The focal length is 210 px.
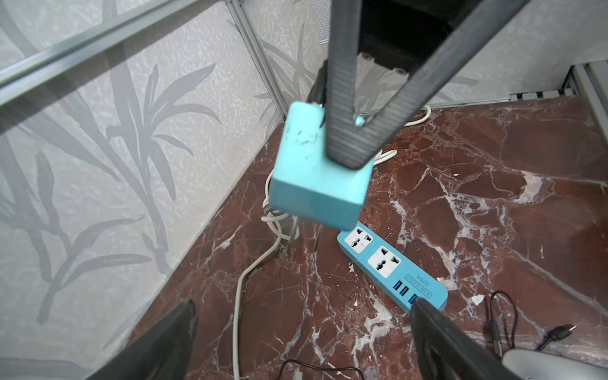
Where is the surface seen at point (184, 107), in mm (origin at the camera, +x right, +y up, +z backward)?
(-297, 192, -538)

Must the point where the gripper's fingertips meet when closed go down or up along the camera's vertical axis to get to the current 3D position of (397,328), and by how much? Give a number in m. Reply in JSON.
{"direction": "down", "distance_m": 0.120}

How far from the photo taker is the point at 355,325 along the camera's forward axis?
0.977 ft

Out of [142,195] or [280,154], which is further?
[142,195]

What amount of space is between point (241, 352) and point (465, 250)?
1.189ft

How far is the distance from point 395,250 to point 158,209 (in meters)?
0.513

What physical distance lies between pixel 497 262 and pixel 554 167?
0.598ft

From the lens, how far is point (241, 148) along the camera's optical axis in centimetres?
68.8

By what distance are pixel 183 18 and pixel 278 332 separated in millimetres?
676

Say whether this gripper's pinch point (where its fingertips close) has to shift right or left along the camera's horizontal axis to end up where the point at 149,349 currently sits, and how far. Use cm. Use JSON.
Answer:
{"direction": "left", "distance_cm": 4.9}

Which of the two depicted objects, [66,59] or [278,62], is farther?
[278,62]

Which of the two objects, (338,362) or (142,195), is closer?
(338,362)

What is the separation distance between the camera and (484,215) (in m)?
0.323

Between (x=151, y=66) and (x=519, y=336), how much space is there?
743mm

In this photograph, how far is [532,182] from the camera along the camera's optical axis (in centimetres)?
32.6

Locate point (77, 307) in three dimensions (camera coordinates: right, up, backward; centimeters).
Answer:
(-42.3, -20.8, -40.1)

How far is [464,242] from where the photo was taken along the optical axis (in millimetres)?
310

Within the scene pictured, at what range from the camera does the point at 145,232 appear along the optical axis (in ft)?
1.587

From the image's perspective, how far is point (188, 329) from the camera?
0.089 meters

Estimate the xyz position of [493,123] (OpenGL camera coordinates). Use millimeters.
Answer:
(377, 120, -420)

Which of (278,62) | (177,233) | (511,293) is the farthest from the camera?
(278,62)

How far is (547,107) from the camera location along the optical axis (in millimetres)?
397

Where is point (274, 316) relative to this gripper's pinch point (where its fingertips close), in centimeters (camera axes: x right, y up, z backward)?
(-4.5, -14.3, -25.2)

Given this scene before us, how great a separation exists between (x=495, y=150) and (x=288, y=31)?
0.584m

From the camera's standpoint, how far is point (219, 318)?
38.3cm

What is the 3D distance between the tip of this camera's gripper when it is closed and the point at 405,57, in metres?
0.126

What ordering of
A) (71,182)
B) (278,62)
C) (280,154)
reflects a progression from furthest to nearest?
(278,62) → (71,182) → (280,154)
